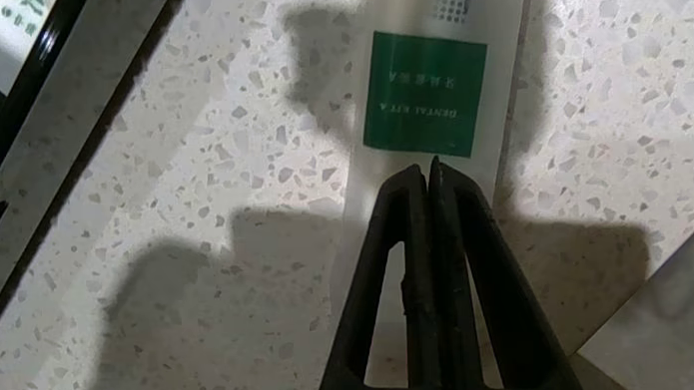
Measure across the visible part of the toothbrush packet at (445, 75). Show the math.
Actual size ≈ 4.3 cm
Edge pixels: (350, 61), (512, 85)
Size in the image = √((512 − 350)² + (85 − 61)²) = 164 px
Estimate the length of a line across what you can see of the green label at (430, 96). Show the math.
Actual size ≈ 2.8 cm
Edge pixels: (368, 89), (481, 102)
Size in the image = √((481 − 368)² + (102 − 89)²) = 114 px
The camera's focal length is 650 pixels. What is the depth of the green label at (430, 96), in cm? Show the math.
Depth = focal length × actual size / size in the image = 650 × 2.8 / 114 = 16.0 cm
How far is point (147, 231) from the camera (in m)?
0.191
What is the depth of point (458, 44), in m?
0.154
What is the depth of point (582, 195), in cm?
17.4
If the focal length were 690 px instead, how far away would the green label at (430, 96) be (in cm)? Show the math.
Depth = focal length × actual size / size in the image = 690 × 2.8 / 114 = 16.9 cm
